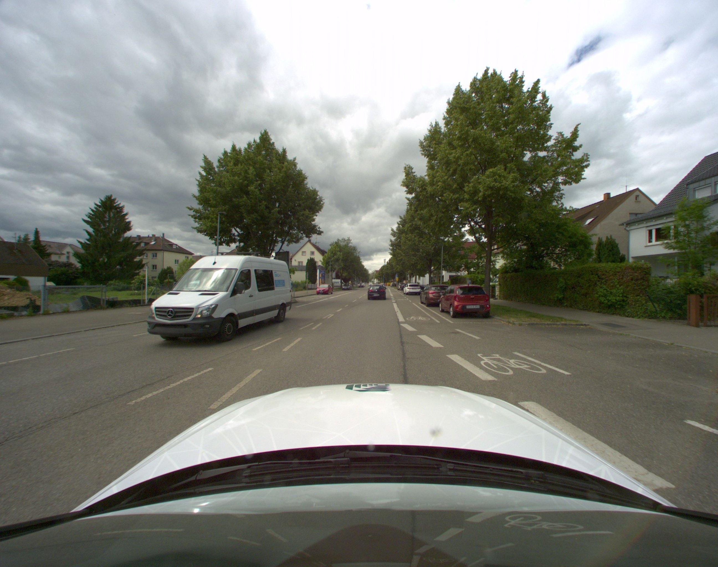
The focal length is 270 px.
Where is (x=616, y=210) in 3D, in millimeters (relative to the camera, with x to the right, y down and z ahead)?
(27128, -7567, 28847)

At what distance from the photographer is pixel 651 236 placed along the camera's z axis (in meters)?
21.5

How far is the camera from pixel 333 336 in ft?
26.1

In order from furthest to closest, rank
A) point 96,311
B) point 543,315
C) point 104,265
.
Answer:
point 104,265 > point 96,311 > point 543,315

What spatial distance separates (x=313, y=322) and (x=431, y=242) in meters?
24.3

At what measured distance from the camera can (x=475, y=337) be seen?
24.7 feet

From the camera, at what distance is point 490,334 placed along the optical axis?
26.3ft

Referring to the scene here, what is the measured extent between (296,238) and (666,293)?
22.1 metres

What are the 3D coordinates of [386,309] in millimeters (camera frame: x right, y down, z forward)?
(1348, 1623, 15914)

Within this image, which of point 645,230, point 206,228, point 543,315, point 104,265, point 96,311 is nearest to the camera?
point 543,315

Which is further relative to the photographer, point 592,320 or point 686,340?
point 592,320

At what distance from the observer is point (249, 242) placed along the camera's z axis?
1921 centimetres

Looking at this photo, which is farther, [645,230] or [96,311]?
[645,230]

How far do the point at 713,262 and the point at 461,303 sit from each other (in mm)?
18254

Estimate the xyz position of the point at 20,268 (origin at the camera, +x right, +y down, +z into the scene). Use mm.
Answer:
(-53129, -2103, 41568)

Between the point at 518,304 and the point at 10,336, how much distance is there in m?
21.9

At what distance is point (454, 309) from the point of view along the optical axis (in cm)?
1168

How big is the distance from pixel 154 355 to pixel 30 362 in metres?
2.19

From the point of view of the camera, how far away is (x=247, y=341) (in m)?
7.48

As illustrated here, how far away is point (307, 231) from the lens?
20790 millimetres

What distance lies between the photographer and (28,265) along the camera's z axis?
4258 cm

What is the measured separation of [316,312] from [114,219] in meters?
65.7

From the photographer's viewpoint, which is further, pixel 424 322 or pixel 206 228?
pixel 206 228
